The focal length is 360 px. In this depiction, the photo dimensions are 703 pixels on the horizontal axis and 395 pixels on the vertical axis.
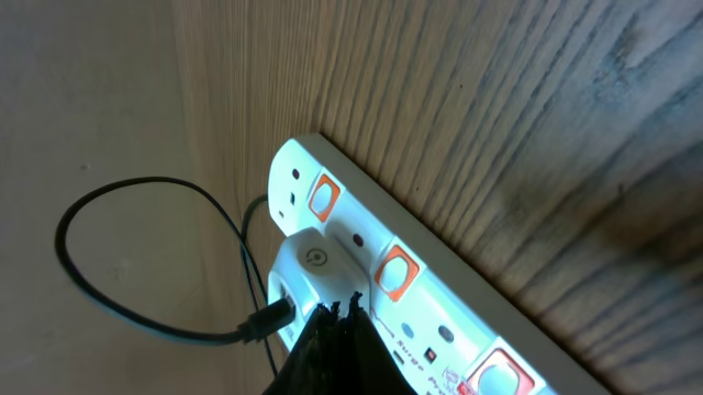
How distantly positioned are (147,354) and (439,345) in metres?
0.778

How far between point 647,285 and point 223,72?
12.30 inches

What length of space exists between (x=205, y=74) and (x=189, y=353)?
706 mm

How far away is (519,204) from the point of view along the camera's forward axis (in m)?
0.127

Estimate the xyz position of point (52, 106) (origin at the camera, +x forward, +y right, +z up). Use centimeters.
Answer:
(35.0, -29.4, 8.8)

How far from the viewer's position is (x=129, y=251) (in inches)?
20.61

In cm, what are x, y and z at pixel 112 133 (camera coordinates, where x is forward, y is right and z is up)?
(40.0, -26.7, 7.1)

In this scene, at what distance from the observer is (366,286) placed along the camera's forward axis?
0.538 ft

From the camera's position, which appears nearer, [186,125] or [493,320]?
[493,320]

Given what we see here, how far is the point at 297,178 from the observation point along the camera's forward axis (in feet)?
0.656

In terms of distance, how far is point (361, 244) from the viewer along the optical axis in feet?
0.552

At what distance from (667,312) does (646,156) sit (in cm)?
4.6

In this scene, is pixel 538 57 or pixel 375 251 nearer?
pixel 538 57

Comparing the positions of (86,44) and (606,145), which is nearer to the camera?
(606,145)

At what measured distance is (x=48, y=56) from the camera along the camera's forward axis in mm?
323

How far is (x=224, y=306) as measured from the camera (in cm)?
58.4

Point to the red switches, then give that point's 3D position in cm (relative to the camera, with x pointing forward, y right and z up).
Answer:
(392, 273), at (15.7, 2.0, -3.4)

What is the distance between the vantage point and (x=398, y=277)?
0.156 m
